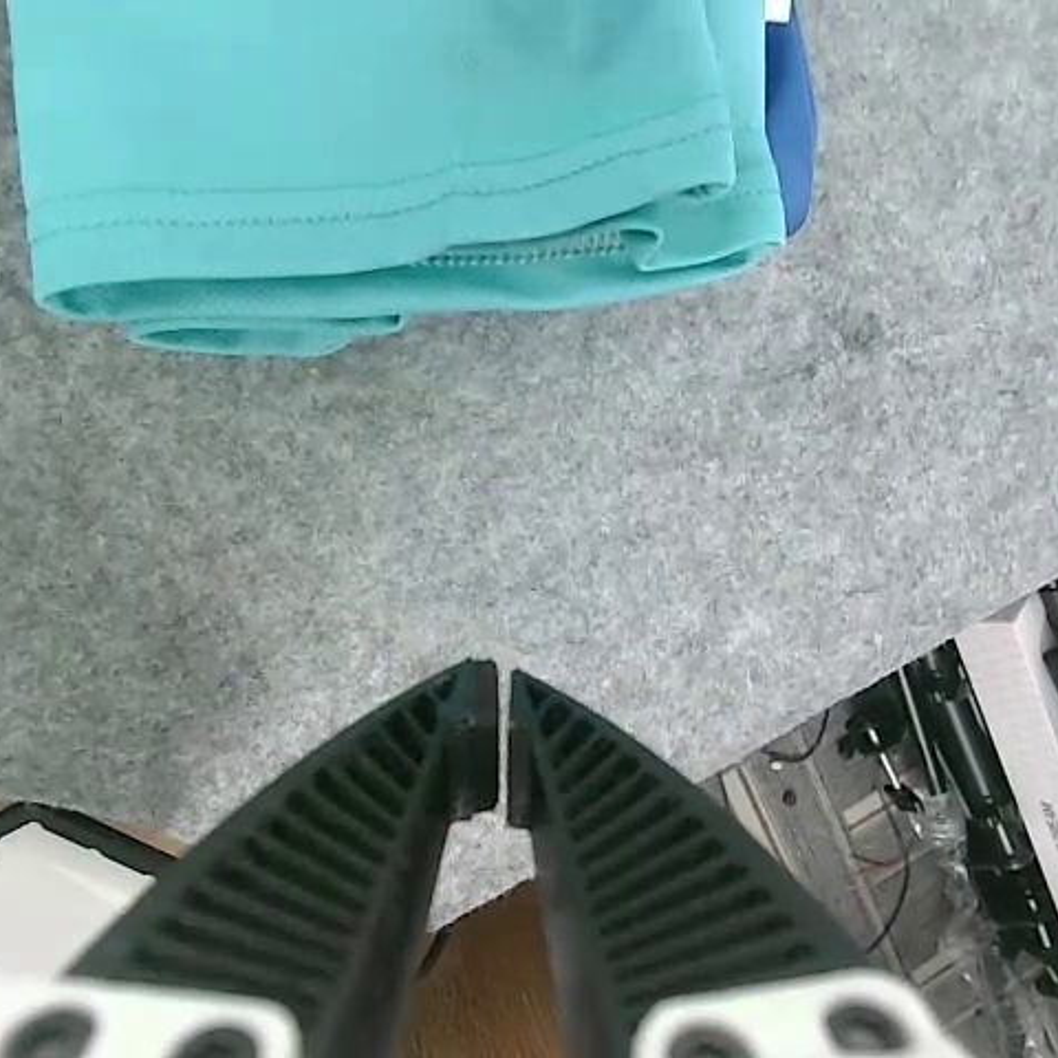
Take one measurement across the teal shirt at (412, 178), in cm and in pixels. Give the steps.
Actual size ≈ 16.3 cm
Endpoints: (23, 178), (812, 178)
Size in pixels = 812 - 23 = 789 px
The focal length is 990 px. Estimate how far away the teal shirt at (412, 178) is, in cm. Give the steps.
Distance = focal length × actual size / size in pixels = 990 × 16.3 / 789 = 20.5 cm
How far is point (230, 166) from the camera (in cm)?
19.0
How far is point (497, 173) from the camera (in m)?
0.20
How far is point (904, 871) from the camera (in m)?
1.28
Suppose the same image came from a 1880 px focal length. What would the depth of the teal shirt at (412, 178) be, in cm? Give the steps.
Distance = focal length × actual size / size in pixels = 1880 × 16.3 / 789 = 38.8 cm
